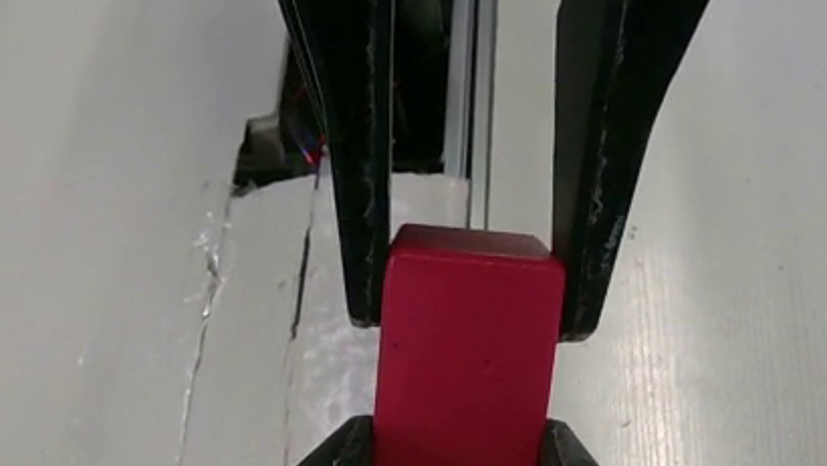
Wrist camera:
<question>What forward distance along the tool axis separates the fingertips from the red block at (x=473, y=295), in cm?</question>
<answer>1.1 cm.</answer>
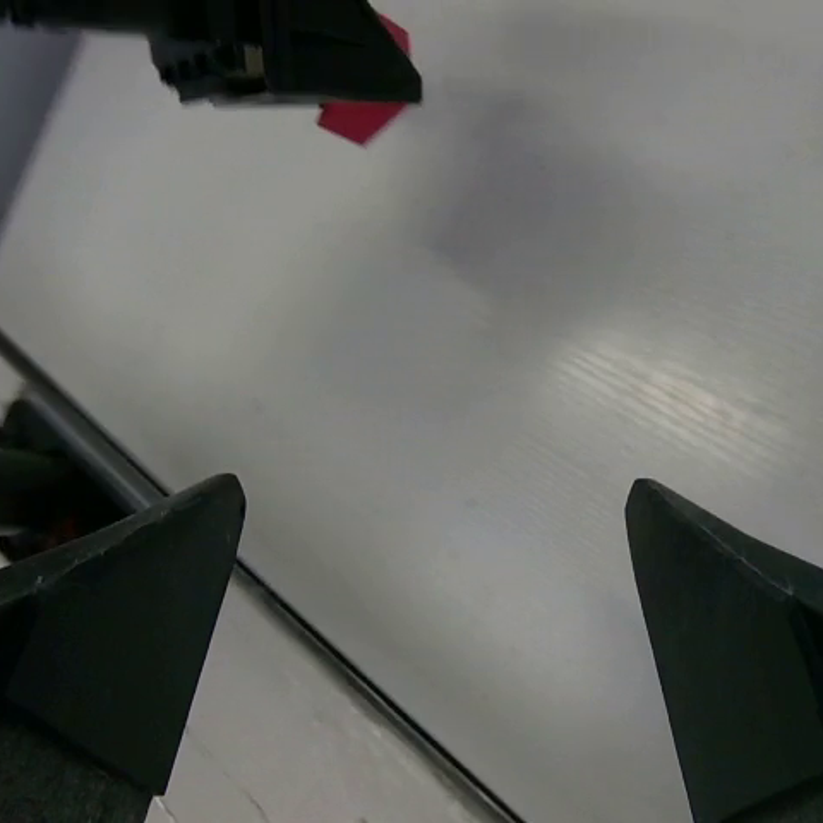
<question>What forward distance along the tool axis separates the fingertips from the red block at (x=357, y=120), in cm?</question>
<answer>23.5 cm.</answer>
